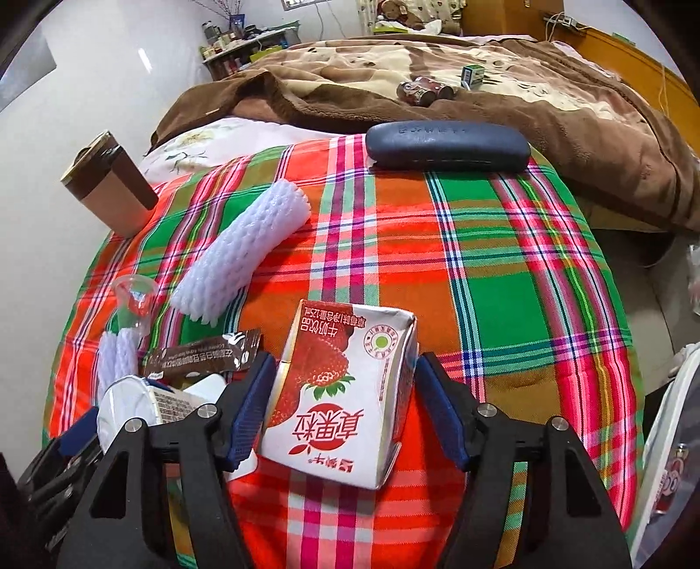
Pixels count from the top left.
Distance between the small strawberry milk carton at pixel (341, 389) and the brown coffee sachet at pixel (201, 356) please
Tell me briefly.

It's about 9.7 centimeters.

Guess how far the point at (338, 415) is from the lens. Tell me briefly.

It's 9.0 centimeters away.

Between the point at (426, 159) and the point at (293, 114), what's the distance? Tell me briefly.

About 36.6 centimeters, straight-line.

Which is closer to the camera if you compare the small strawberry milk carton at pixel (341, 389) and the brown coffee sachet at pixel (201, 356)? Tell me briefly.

It looks like the small strawberry milk carton is nearer.

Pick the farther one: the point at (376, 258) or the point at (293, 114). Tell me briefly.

The more distant is the point at (293, 114).

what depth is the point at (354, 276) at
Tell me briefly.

It's about 15.7 centimeters away.

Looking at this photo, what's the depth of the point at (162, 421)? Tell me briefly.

It's about 7.4 centimeters away.

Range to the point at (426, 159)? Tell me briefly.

That's 18.9 centimeters.

